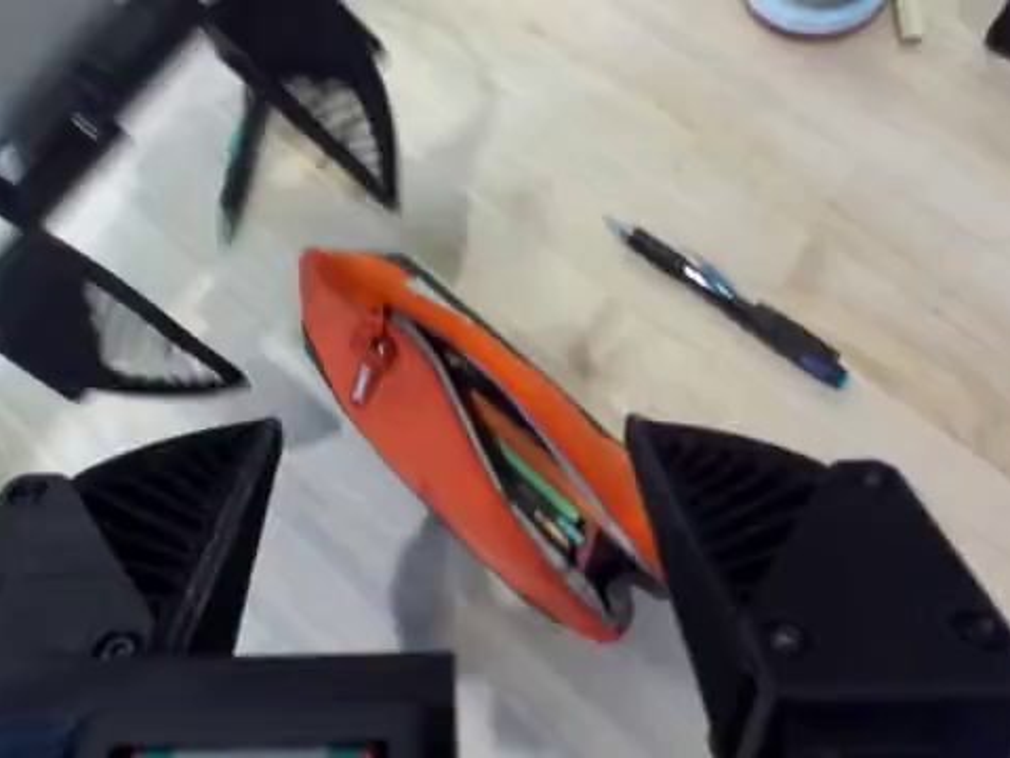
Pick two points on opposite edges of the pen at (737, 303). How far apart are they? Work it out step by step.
Physical size ≈ 13.6 cm
Endpoints: (622, 224), (847, 379)
Size in the image = √((847 − 622)² + (379 − 224)²) = 273 px
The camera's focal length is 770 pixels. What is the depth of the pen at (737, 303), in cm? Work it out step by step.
Distance from the camera = focal length × physical size / size in the image = 770 × 13.6 / 273 = 38.4 cm
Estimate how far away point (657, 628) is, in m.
0.370
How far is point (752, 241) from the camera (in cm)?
40.4
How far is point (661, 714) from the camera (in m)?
0.361
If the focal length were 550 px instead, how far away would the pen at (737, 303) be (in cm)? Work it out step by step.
Distance from the camera = focal length × physical size / size in the image = 550 × 13.6 / 273 = 27.4 cm
